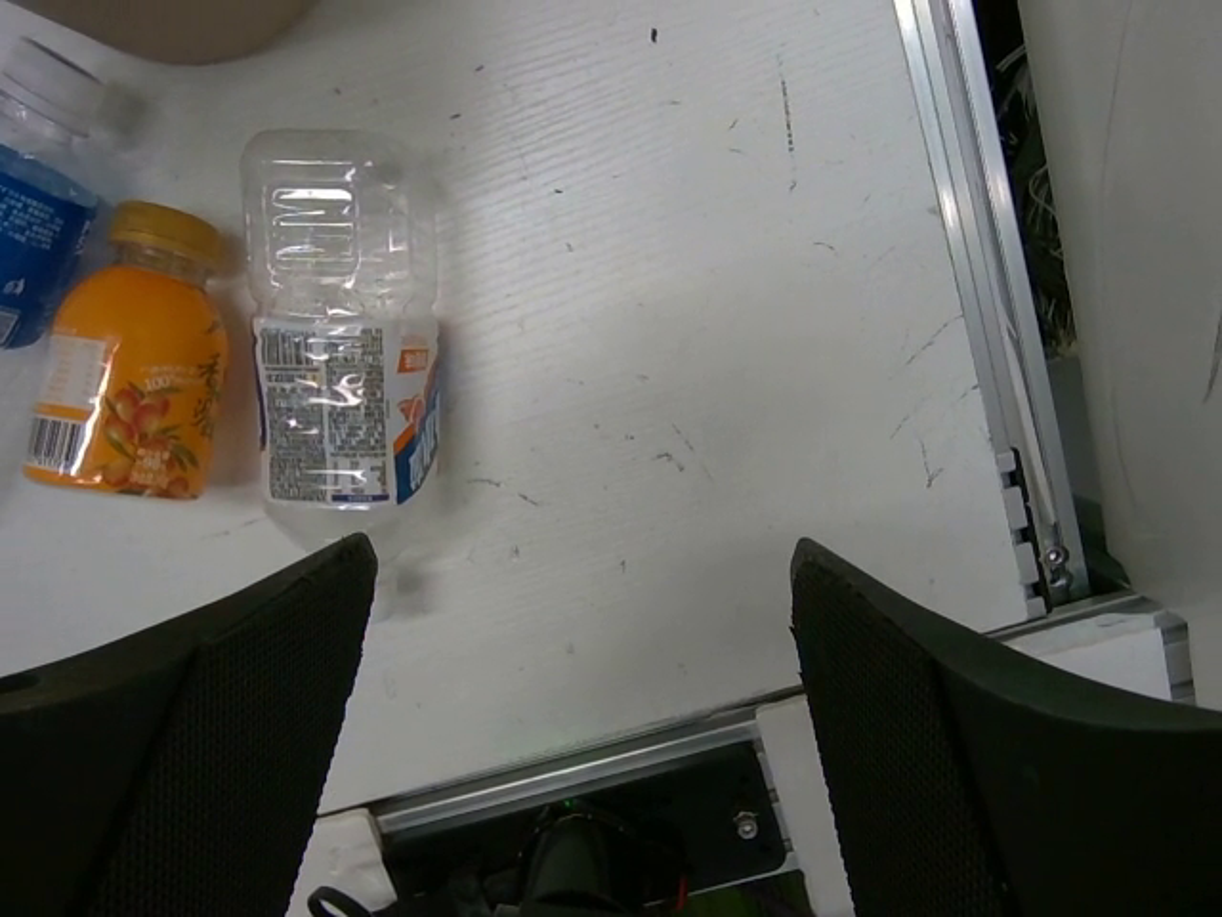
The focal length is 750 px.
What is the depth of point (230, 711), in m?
0.094
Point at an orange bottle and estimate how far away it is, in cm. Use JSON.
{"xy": [125, 415], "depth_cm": 28.3}
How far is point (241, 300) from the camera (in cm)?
33.9
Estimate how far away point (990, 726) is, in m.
0.069
